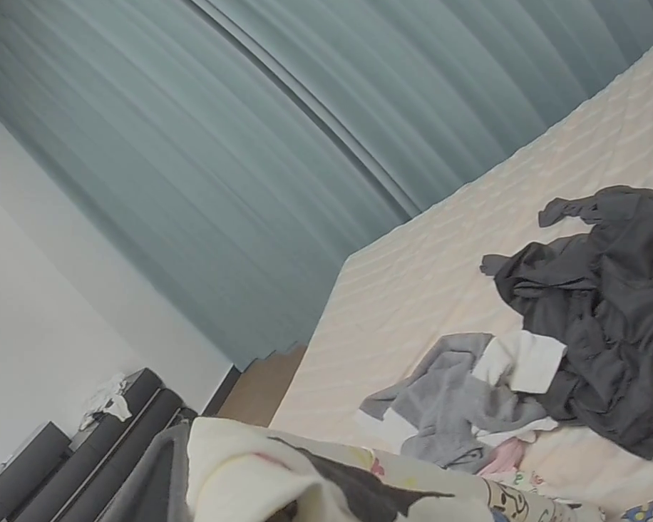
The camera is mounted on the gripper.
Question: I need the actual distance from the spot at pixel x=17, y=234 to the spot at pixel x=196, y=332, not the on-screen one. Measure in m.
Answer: 1.38 m.

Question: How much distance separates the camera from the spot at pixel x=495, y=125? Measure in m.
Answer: 1.36 m.

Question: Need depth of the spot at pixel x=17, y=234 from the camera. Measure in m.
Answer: 1.73 m.

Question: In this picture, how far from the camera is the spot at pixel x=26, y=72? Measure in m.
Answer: 1.56 m.

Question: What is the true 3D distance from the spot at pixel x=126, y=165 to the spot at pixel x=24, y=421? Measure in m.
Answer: 1.66 m.

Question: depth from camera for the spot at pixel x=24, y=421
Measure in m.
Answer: 1.56 m.

